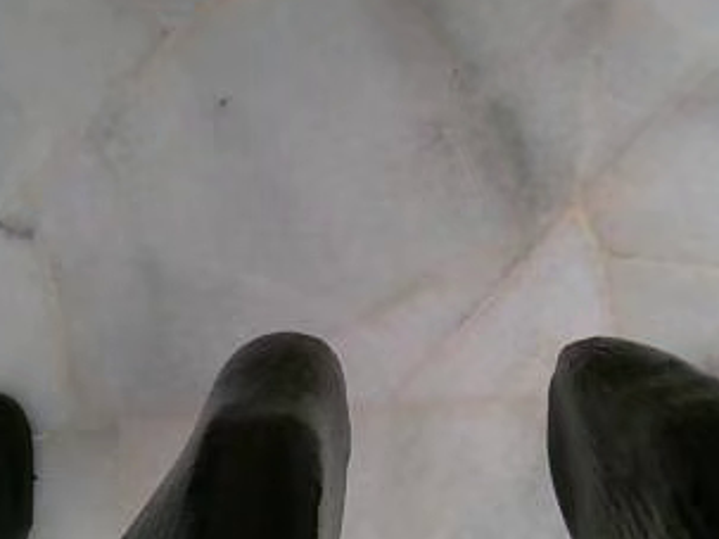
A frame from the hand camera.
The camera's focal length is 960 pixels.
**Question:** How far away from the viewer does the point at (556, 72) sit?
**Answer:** around 73.1 cm

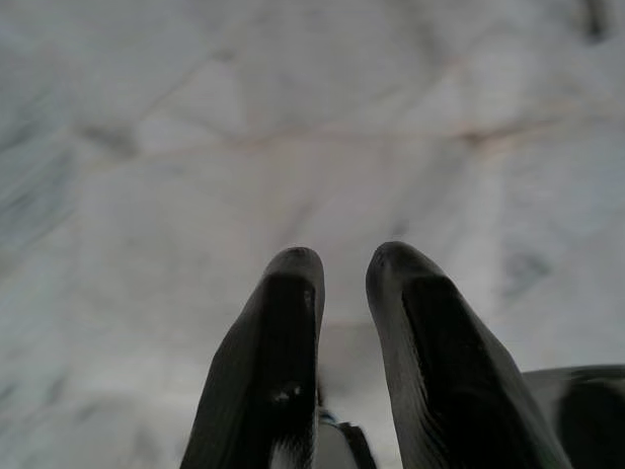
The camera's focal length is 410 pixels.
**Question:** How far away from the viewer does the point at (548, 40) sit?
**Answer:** around 84.5 cm

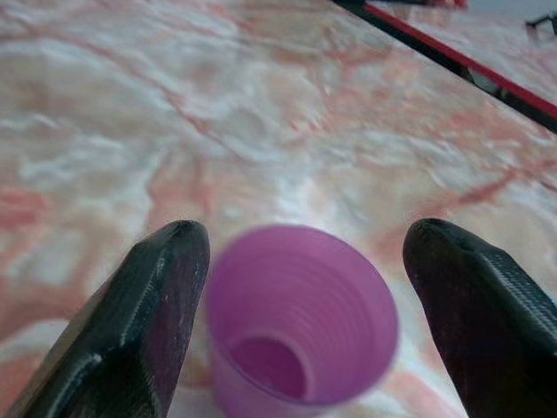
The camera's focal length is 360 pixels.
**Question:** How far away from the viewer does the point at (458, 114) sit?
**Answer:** around 53.2 cm

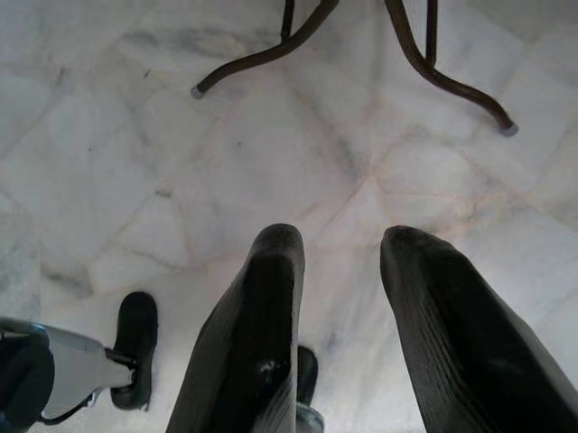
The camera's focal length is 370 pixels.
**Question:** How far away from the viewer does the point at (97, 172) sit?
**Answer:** around 77.2 cm

